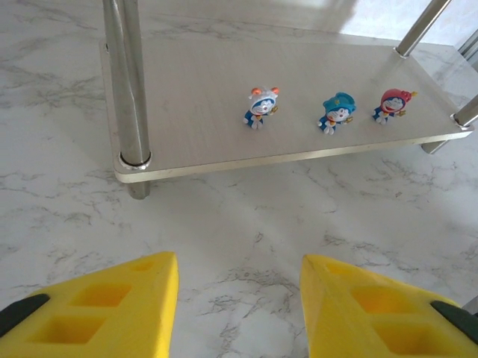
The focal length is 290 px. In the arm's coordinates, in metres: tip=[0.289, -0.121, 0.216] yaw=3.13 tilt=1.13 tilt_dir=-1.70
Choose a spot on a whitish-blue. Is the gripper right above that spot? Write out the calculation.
Whitish-blue: pixel (261, 107)
Going straight down, the gripper lands at: (185, 335)
Offset right in the image: about 0.046 m
Offset up in the image: about 0.200 m
Image right, in the arm's axes = (cos(yaw), sin(yaw)) = (cos(3.13), sin(3.13)) = (-1.000, 0.012)
Image up, in the arm's axes = (-sin(yaw), cos(yaw)) = (-0.012, -1.000)
Move = offset right * image right + offset up * image up = 0.046 * (-1.000, 0.012) + 0.200 * (-0.012, -1.000) = (-0.048, -0.199) m
New position = tip + move = (0.289, -0.121) + (-0.048, -0.199) = (0.241, -0.320) m
Length of the move = sqrt((-0.048)^2 + (-0.199)^2) = 0.205 m
Lined up (within 0.02 m)? 0.205 >= 0.02, so no
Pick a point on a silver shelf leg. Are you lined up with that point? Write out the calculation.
Silver shelf leg: pixel (128, 83)
Going straight down, the gripper lands at: (185, 335)
Offset right in the image: about -0.065 m
Offset up in the image: about 0.127 m
Image right, in the arm's axes = (cos(yaw), sin(yaw)) = (cos(3.13), sin(3.13)) = (-1.000, 0.012)
Image up, in the arm's axes = (-sin(yaw), cos(yaw)) = (-0.012, -1.000)
Move = offset right * image right + offset up * image up = -0.065 * (-1.000, 0.012) + 0.127 * (-0.012, -1.000) = (0.063, -0.128) m
New position = tip + move = (0.289, -0.121) + (0.063, -0.128) = (0.352, -0.249) m
Length of the move = sqrt(0.063^2 + (-0.128)^2) = 0.143 m
Lined up (within 0.02 m)? 0.143 >= 0.02, so no
